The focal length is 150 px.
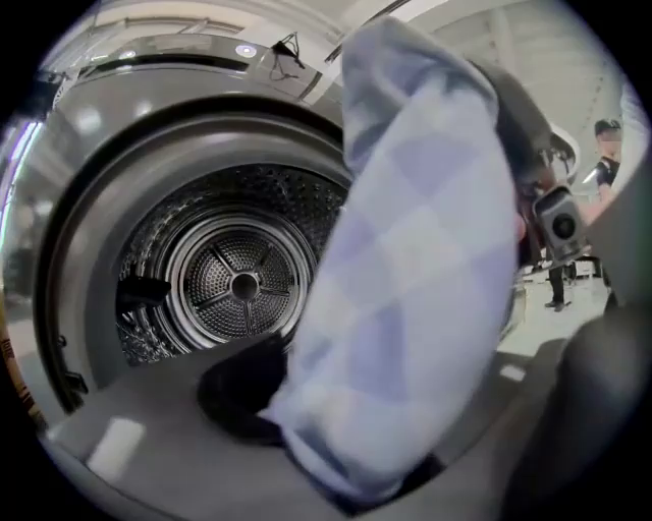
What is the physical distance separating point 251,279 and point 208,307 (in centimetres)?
17.1

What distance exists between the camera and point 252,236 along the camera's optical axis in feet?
1.66

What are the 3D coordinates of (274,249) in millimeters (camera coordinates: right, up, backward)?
(-206, 36, -561)

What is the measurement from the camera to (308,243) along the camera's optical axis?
605 millimetres

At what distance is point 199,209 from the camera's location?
35.1 cm

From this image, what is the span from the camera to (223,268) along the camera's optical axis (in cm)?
44.4

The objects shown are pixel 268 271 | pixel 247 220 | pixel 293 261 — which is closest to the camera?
pixel 247 220

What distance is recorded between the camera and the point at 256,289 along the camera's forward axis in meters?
0.51

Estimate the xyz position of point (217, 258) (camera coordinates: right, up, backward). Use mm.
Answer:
(-360, 1, -433)

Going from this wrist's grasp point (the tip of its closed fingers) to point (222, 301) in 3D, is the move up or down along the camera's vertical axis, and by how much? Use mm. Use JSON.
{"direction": "down", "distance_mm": 86}

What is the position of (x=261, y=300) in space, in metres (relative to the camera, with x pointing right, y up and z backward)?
(-0.244, -0.150, -0.517)

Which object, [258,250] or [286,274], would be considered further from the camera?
[286,274]

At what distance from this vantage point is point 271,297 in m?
0.54

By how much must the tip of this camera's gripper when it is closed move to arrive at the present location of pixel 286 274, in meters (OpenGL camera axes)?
(-0.174, -0.005, -0.479)

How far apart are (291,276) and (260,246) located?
0.17 metres

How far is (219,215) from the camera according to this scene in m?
0.41

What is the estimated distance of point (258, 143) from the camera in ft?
0.32

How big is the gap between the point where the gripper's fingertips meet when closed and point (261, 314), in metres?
0.50

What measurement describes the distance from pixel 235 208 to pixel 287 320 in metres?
0.45

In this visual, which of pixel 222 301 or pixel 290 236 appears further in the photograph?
pixel 290 236

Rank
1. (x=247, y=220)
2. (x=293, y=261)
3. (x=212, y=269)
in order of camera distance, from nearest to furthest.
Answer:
(x=212, y=269) < (x=247, y=220) < (x=293, y=261)

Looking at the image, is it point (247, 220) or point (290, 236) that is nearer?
point (247, 220)

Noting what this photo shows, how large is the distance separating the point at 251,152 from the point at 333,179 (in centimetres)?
8.8

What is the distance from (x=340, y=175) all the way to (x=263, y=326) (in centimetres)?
55.2

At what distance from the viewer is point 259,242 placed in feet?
1.72

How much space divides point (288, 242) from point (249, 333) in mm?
365
